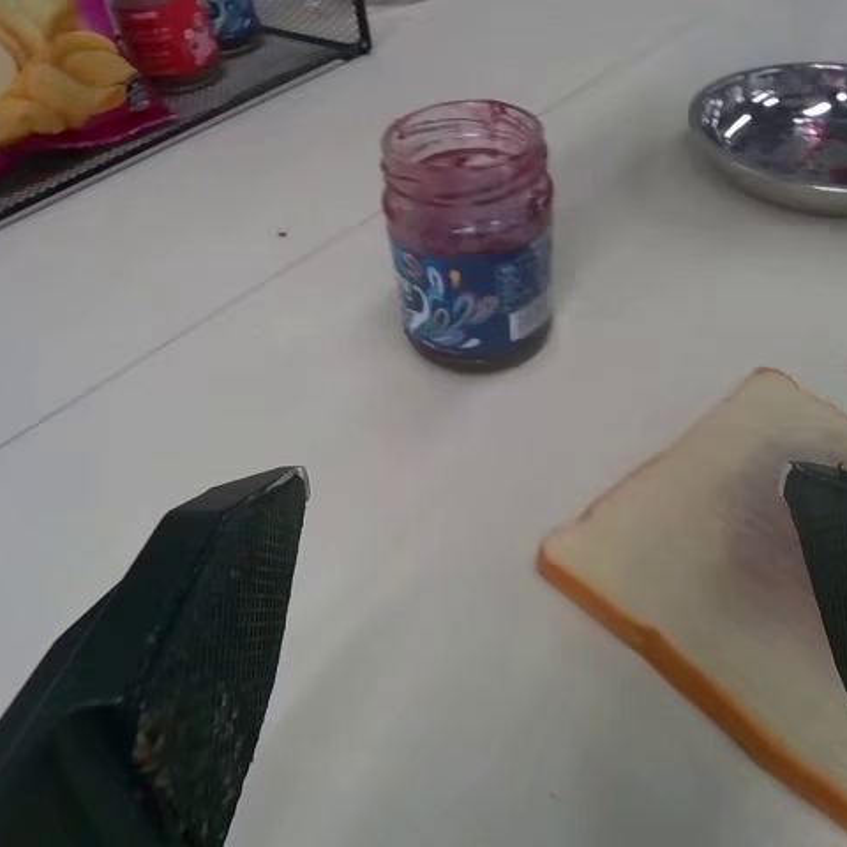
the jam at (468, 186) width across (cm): 5
